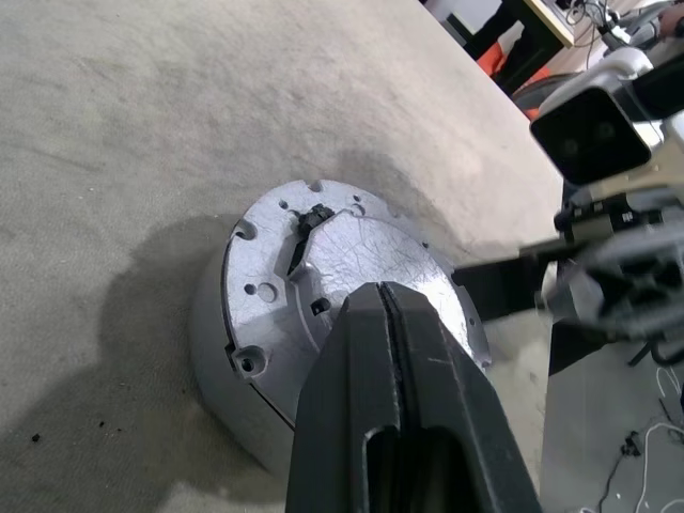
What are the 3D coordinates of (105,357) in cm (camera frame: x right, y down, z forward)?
(-6.1, 2.6, 10.5)

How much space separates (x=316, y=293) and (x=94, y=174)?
80 millimetres

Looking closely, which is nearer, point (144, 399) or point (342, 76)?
point (144, 399)

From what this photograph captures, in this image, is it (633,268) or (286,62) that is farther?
(286,62)

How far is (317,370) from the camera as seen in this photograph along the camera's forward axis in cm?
6.8

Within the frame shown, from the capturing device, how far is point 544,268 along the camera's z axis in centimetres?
17.2

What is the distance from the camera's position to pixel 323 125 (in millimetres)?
225

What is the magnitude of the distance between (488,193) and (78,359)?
290 mm

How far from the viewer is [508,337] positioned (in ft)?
0.74

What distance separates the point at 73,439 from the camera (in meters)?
0.09

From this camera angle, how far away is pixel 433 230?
0.24 m

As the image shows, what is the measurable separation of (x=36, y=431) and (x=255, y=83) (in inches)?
6.75

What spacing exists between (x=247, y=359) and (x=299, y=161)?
12.0 centimetres

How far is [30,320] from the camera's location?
99mm

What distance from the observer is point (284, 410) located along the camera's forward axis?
94mm

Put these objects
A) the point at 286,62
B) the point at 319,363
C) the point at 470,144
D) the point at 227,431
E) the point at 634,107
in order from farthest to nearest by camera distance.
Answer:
the point at 470,144 > the point at 286,62 > the point at 634,107 > the point at 227,431 > the point at 319,363

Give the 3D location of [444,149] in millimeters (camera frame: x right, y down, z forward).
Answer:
(75, -81, 310)
